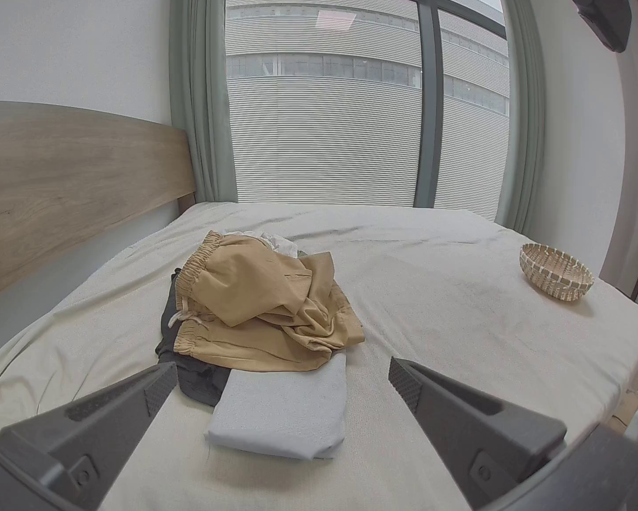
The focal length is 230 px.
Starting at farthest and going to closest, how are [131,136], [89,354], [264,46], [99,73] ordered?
[264,46]
[131,136]
[99,73]
[89,354]

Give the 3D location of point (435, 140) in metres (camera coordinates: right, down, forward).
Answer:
(0.833, -0.776, 1.427)

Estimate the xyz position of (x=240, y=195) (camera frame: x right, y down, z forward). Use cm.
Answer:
(-52.7, -41.1, 146.2)

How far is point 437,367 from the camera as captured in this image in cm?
33.7

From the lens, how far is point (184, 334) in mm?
283

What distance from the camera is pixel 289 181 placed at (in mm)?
1493

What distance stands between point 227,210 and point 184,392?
40.76 inches

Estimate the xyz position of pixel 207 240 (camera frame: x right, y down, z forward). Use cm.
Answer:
(-17.9, -2.4, 34.1)

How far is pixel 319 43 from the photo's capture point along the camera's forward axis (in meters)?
1.167

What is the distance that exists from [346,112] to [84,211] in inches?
60.38

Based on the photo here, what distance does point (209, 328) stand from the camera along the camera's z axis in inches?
11.98

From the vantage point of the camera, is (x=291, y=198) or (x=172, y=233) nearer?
(x=172, y=233)

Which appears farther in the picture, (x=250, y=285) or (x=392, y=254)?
(x=392, y=254)

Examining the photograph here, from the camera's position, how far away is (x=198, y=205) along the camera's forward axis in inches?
48.58

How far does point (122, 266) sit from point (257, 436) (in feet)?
1.986

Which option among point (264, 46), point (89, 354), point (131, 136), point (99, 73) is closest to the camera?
point (89, 354)

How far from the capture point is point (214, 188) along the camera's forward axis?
4.288ft

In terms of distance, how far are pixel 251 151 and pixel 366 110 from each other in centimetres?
83.6

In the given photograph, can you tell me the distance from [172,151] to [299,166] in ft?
2.637

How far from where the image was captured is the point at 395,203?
169.1 cm

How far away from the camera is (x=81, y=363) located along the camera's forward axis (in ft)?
0.723

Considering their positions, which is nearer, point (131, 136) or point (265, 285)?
point (265, 285)

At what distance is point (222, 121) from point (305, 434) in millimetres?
1461
